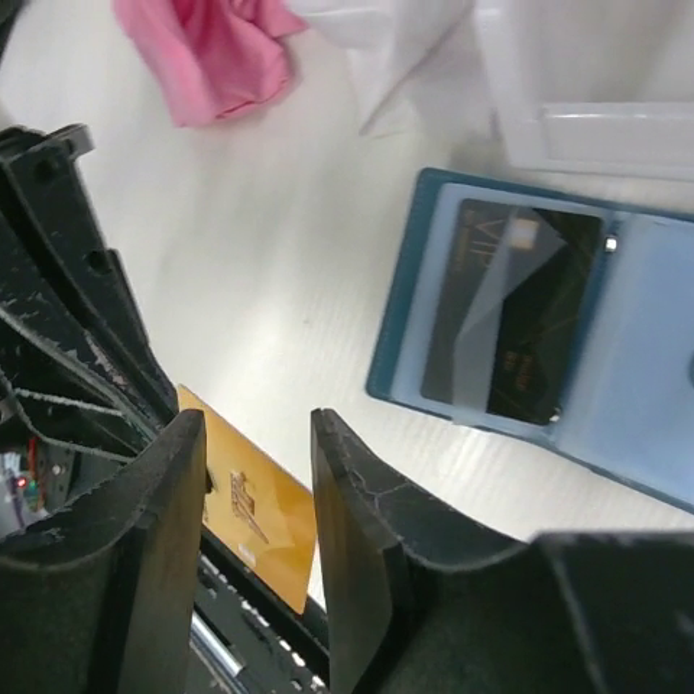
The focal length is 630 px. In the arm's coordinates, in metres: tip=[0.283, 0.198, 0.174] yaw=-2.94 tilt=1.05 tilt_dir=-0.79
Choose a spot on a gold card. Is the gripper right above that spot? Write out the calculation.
Gold card: pixel (259, 516)
Going straight down, the gripper lands at: (510, 370)
Gap right in the picture ~ -0.024 m
Gap up in the picture ~ -0.036 m
Picture right, in the arm's axes = (cos(yaw), sin(yaw)) = (cos(-2.94), sin(-2.94)) = (-0.980, -0.200)
Picture up, in the arm's axes = (-sin(yaw), cos(yaw)) = (0.200, -0.980)
Move = gap right * picture right + gap up * picture up = -0.024 * (-0.980, -0.200) + (-0.036) * (0.200, -0.980) = (0.016, 0.040) m
New position = tip + move = (0.283, 0.198) + (0.016, 0.040) = (0.299, 0.238) m
Distance to move = sqrt(0.016**2 + 0.040**2) = 0.043 m
Lined up (within 0.02 m)? 0.043 >= 0.02, so no
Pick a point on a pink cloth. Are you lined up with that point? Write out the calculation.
Pink cloth: pixel (213, 51)
Going straight down, the gripper lands at: (510, 370)
Gap right in the picture ~ -0.177 m
Gap up in the picture ~ 0.173 m
Picture right, in the arm's axes = (cos(yaw), sin(yaw)) = (cos(-2.94), sin(-2.94)) = (-0.980, -0.200)
Picture up, in the arm's axes = (-sin(yaw), cos(yaw)) = (0.200, -0.980)
Move = gap right * picture right + gap up * picture up = -0.177 * (-0.980, -0.200) + 0.173 * (0.200, -0.980) = (0.208, -0.134) m
New position = tip + move = (0.283, 0.198) + (0.208, -0.134) = (0.491, 0.064) m
Distance to move = sqrt(0.208**2 + (-0.134)**2) = 0.247 m
Lined up (within 0.02 m)? 0.247 >= 0.02, so no
